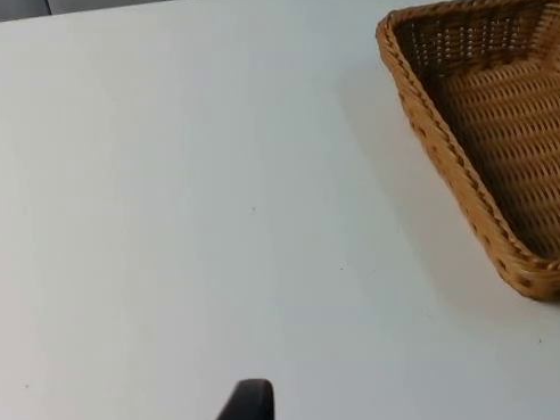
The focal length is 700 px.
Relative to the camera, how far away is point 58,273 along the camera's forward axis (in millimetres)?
499

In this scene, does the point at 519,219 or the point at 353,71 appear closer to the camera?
the point at 519,219

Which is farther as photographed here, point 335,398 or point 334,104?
point 334,104

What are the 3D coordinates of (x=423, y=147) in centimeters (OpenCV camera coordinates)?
(12.0, -5.2, 58.1)

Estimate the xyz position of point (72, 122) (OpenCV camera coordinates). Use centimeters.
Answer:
(-17.9, -7.5, 61.5)

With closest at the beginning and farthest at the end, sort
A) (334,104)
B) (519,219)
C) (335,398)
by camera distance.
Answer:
(335,398) < (519,219) < (334,104)

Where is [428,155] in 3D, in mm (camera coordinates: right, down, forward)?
(122, -45, 572)

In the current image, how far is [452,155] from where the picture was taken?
0.487 metres

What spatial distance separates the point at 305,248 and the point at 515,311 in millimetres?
153

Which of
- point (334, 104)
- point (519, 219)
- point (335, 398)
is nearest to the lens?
point (335, 398)

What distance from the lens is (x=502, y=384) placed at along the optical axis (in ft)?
1.423

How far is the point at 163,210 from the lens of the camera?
0.541 m

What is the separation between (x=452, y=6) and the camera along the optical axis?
608 mm

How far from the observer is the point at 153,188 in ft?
1.829

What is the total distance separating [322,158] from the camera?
57.8 centimetres

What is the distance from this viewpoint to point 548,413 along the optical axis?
42.0 cm

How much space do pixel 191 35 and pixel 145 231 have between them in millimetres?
259

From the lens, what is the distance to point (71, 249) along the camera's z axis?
51.5 centimetres

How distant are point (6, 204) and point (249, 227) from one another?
18.8 centimetres

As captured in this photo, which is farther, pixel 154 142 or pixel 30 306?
pixel 154 142

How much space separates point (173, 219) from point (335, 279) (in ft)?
0.439

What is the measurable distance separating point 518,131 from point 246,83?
0.245 metres

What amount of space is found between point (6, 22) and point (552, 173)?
54.5 centimetres
